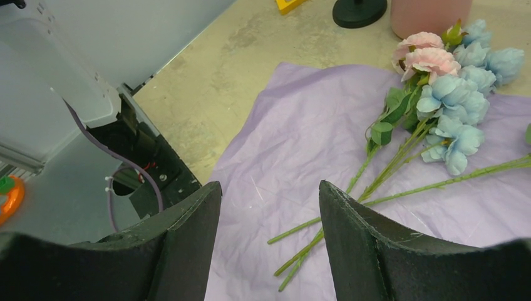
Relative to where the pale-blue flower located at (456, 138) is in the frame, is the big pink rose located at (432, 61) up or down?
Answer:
up
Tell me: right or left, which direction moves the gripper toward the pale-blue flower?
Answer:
right
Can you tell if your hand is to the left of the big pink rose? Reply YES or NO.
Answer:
YES
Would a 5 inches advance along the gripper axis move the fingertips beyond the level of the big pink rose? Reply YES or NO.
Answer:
NO
